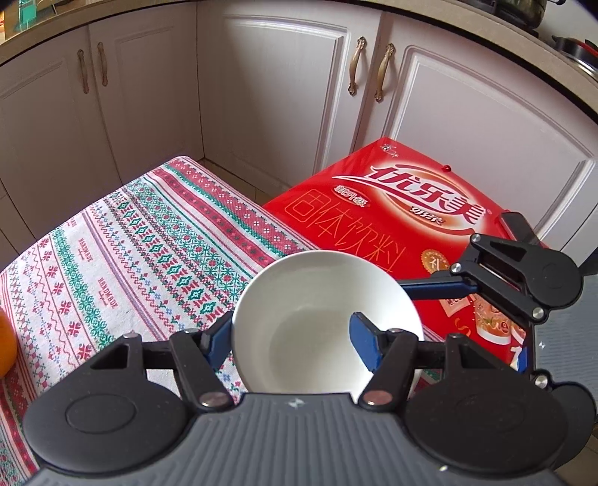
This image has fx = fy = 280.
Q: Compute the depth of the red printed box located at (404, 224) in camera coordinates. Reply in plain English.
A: Relative to the camera, the red printed box located at (404, 224) sits at a depth of 33.2 cm.
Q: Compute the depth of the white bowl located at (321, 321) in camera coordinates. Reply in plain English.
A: Relative to the camera, the white bowl located at (321, 321) sits at a depth of 17.7 cm.
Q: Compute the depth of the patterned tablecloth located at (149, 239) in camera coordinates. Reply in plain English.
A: Relative to the camera, the patterned tablecloth located at (149, 239) sits at a depth of 26.3 cm.
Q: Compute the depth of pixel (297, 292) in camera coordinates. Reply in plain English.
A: Relative to the camera, pixel (297, 292) sits at a depth of 17.5 cm.
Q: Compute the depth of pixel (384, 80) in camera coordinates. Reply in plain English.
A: Relative to the camera, pixel (384, 80) sits at a depth of 50.3 cm.
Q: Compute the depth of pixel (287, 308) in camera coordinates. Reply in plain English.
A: Relative to the camera, pixel (287, 308) sits at a depth of 17.0 cm.
